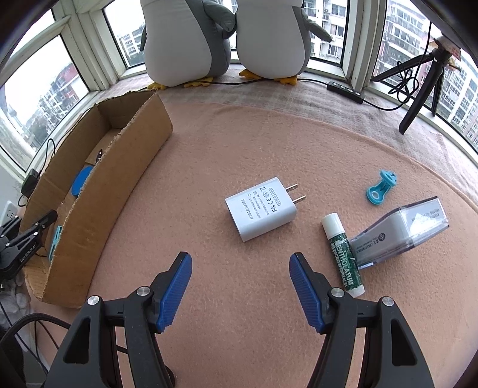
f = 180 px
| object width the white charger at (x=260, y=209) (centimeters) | 5 |
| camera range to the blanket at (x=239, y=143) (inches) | 8 |
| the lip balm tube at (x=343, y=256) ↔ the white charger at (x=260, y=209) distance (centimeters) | 8 |
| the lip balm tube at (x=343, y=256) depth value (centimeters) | 12 |
